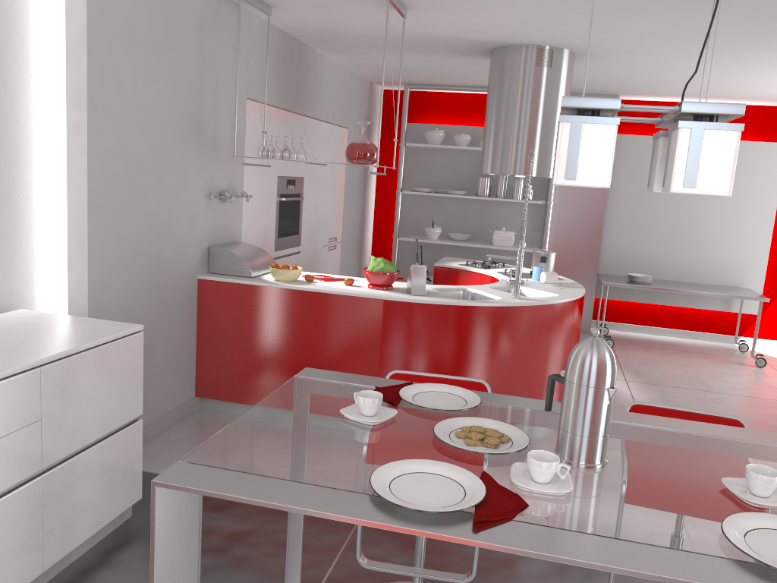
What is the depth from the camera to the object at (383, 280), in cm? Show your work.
Edge pixels: (363, 272), (398, 275)
Physical span parallel to the image plane ≈ 22.0 cm
Apparent span = √((398 − 363)² + (275 − 272)²) = 35 px
Focal length ≈ 670 px
Distance = focal length × physical span ÷ apparent span = 670 × 22.0 ÷ 35 = 421.1 cm
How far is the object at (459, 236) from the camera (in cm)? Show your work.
Edge pixels: (448, 234), (471, 236)
Physical span parallel to the image plane ≈ 25.7 cm
Apparent span = √((471 − 448)² + (236 − 234)²) = 23 px
Distance = focal length × physical span ÷ apparent span = 670 × 25.7 ÷ 23 = 748.7 cm
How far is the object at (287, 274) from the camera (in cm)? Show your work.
Edge pixels: (270, 271), (301, 273)
Physical span parallel to the image plane ≈ 19.6 cm
Apparent span = √((301 − 270)² + (273 − 271)²) = 31 px
Distance = focal length × physical span ÷ apparent span = 670 × 19.6 ÷ 31 = 423.6 cm
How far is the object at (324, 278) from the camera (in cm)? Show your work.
Edge pixels: (302, 276), (345, 279)
Physical span parallel to the image plane ≈ 28.1 cm
Apparent span = √((345 − 302)² + (279 − 276)²) = 43 px
Distance = focal length × physical span ÷ apparent span = 670 × 28.1 ÷ 43 = 437.8 cm
